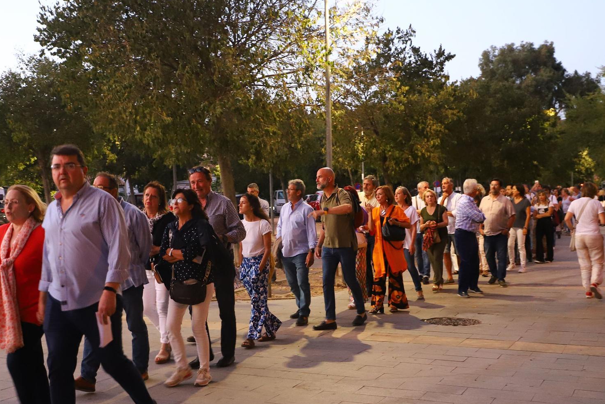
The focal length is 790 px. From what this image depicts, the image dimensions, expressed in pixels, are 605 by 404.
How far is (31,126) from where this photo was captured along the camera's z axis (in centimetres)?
3597

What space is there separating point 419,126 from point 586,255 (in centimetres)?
2327

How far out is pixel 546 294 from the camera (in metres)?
12.3

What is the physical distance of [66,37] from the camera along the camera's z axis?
2215 centimetres

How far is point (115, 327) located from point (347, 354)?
9.85 ft

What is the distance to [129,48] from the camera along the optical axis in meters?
19.2

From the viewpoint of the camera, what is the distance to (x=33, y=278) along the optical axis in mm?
5154

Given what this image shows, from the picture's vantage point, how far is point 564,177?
179 ft

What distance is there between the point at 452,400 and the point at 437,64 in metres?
50.8

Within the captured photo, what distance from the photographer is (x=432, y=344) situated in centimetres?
818

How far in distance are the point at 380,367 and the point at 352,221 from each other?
2.66 metres

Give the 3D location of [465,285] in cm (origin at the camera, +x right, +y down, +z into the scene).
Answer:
(251, 129, 1222)

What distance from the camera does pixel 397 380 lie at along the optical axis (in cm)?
658

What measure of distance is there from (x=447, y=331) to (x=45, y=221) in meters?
5.41

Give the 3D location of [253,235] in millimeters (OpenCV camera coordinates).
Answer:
(-518, 353, 8417)

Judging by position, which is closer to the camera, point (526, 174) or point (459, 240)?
point (459, 240)

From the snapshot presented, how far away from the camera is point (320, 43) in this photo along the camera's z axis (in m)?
20.1

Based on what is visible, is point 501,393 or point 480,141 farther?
point 480,141

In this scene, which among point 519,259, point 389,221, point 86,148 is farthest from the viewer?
point 86,148

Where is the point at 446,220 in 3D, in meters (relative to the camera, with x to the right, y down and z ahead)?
(2.31, 0.30, 12.82)

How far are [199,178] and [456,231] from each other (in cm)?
605

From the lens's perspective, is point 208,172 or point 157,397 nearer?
point 157,397

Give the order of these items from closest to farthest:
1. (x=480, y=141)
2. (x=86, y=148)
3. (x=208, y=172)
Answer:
(x=208, y=172) → (x=86, y=148) → (x=480, y=141)
